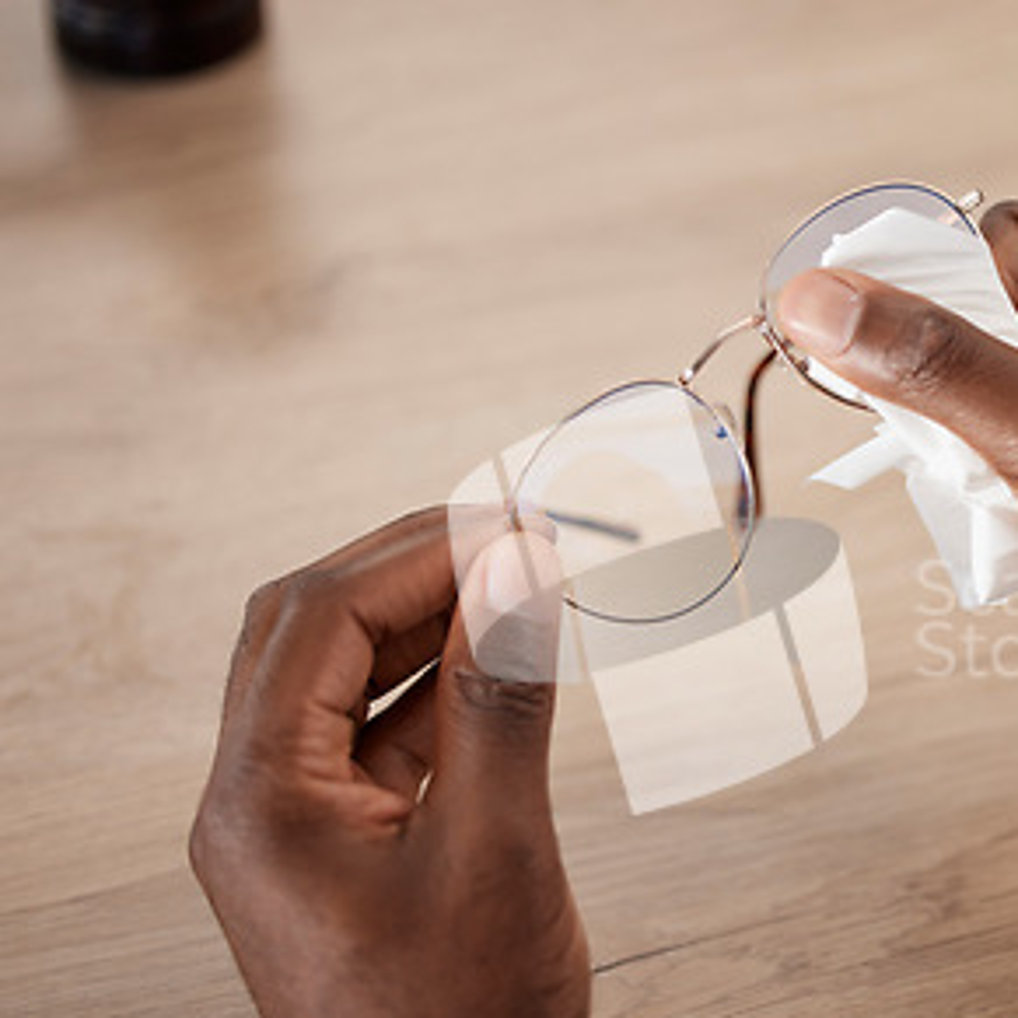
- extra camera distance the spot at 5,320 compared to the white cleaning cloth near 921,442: 12.1 cm
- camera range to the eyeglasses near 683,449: 65.2 cm
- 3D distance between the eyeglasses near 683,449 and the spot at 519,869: 12.6 cm
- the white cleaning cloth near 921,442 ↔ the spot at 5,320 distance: 26.8 cm
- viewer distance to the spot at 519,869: 56.6 cm
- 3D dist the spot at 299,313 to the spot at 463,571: 16.5 cm
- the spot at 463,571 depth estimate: 59.8 cm
